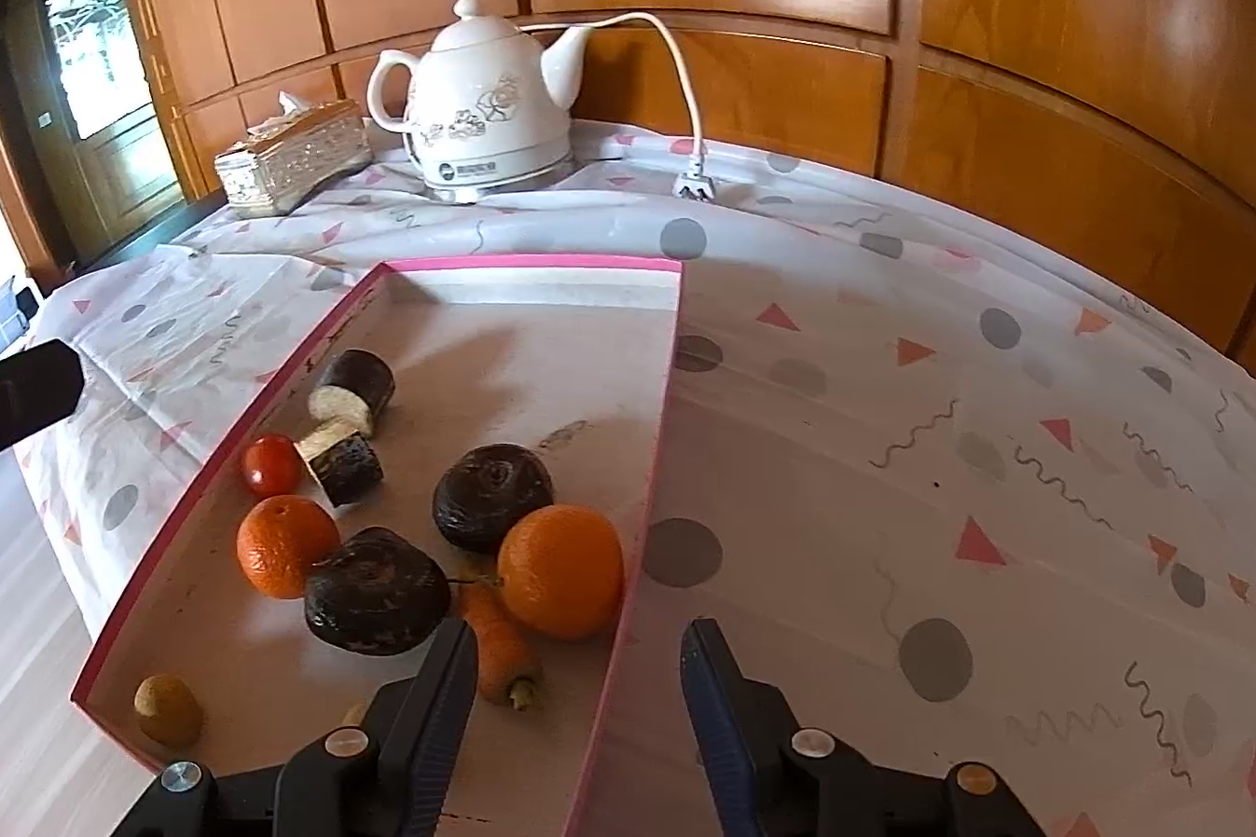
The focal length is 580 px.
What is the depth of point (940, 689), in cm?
15.7
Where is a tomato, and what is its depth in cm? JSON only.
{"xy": [271, 462], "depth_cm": 22.0}
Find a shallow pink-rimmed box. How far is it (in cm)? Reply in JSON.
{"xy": [551, 352], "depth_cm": 28.3}
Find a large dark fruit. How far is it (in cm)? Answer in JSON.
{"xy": [494, 483], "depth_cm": 19.7}
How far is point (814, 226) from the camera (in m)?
0.33
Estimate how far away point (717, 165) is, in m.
0.45
